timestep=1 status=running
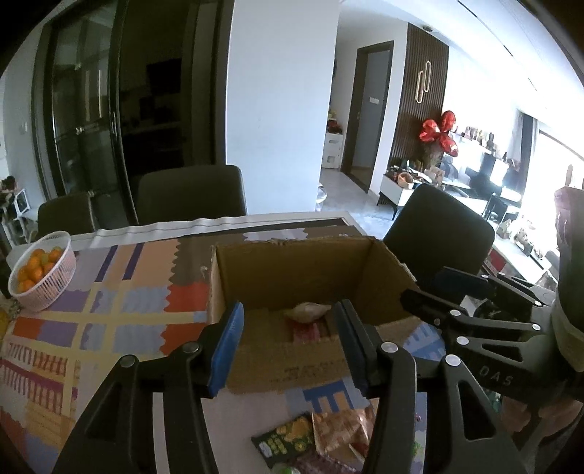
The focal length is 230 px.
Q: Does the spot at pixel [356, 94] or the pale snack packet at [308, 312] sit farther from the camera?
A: spot at pixel [356, 94]
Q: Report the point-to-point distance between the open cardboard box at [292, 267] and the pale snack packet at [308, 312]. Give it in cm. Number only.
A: 8
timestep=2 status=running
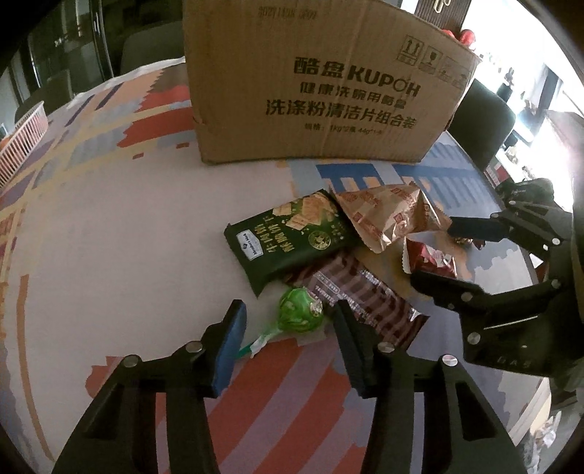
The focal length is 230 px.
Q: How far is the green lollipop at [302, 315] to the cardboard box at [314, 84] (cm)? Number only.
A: 15
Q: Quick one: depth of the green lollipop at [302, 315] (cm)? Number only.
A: 11
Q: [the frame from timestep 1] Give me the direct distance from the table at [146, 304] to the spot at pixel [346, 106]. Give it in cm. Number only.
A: 371
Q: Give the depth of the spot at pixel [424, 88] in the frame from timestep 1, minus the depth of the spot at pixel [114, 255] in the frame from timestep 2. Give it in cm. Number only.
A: 150
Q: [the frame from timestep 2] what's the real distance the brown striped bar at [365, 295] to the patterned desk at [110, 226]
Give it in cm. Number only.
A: 20
